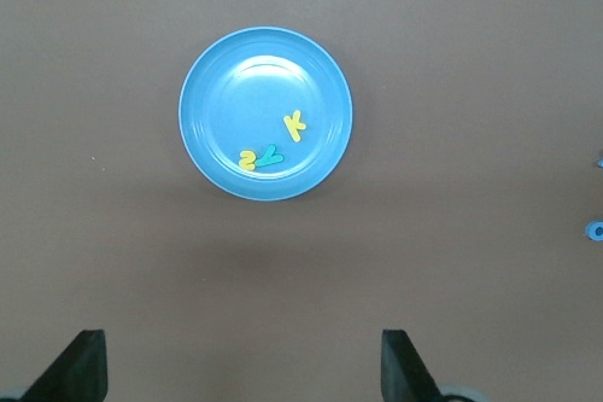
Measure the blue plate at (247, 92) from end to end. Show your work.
Actual span ≈ 19.7 cm
Edge pixels: (265, 27), (265, 201)
Span in pixels = 201 - 27 = 174 px
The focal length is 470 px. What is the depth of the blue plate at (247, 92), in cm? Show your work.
Distance from the camera = focal length * actual span / span in pixels = 470 * 19.7 / 174 = 53.2 cm
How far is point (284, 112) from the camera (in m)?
0.549
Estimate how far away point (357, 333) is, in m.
0.599
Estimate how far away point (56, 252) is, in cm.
58.5
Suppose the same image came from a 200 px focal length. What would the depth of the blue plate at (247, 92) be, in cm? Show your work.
Distance from the camera = focal length * actual span / span in pixels = 200 * 19.7 / 174 = 22.6 cm
